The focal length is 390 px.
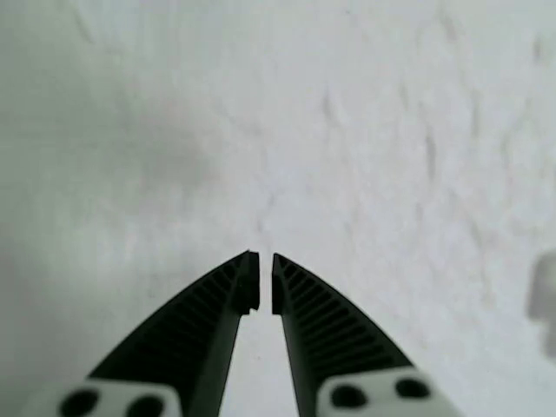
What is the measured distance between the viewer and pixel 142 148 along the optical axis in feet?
0.508

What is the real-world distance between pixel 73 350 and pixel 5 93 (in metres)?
0.115

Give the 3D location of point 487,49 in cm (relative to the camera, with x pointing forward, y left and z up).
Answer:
(14.0, -7.5, 5.7)

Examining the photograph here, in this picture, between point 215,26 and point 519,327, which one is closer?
point 215,26

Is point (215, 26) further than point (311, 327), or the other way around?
point (215, 26)

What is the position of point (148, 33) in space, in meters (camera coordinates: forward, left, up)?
(0.143, 0.047, 0.064)

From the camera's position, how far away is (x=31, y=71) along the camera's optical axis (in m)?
0.148

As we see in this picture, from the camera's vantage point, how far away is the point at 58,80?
149 mm

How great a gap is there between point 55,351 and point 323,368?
0.155 meters

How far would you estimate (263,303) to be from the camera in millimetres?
173

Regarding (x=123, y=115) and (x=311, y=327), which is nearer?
(x=311, y=327)

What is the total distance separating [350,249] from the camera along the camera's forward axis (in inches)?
6.48

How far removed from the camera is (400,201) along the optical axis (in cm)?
15.8

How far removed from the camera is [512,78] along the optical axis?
0.142 m

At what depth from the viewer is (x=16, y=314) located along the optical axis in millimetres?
179

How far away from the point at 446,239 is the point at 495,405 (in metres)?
0.089

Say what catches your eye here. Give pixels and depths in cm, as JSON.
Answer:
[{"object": "bare white table", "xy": [347, 131], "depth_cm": 15.0}]

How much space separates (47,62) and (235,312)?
0.117 m
